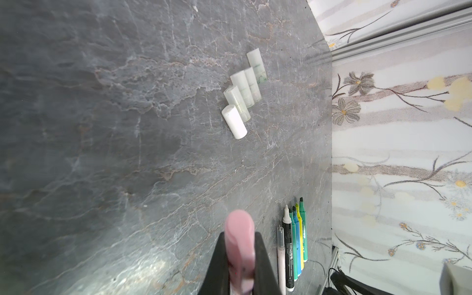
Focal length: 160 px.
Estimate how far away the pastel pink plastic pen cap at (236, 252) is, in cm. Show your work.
Physical size ≈ 1.2 cm
Endpoints: (226, 252), (255, 252)
Size in the image = 255 − 226 = 29 px
Distance from the camera = focal length × physical size ÷ size in the image = 160 × 1.2 ÷ 29 = 6.6 cm
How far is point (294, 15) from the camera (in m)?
0.32
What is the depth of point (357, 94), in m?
0.63
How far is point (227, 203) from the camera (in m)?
0.17
